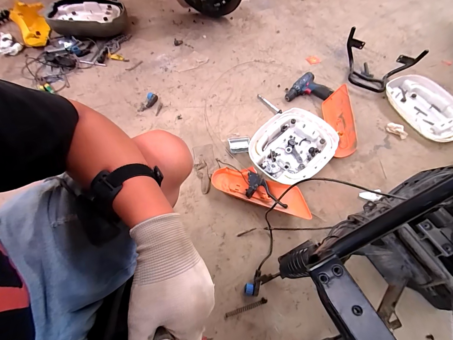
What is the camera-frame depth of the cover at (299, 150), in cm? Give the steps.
Edges: (264, 174), (321, 118)
Physical size parallel to the image plane ≈ 32.3 cm
Size in pixels = √((321 − 264)² + (174 − 118)²) = 80 px
Focal length ≈ 220 px
Depth = focal length × physical size ÷ size in pixels = 220 × 32.3 ÷ 80 = 88.8 cm
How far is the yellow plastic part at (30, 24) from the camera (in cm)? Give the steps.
Edges: (33, 3), (33, 47)
Physical size parallel to the image plane ≈ 22.6 cm
Size in pixels = 47 − 3 = 44 px
Depth = focal length × physical size ÷ size in pixels = 220 × 22.6 ÷ 44 = 113.0 cm
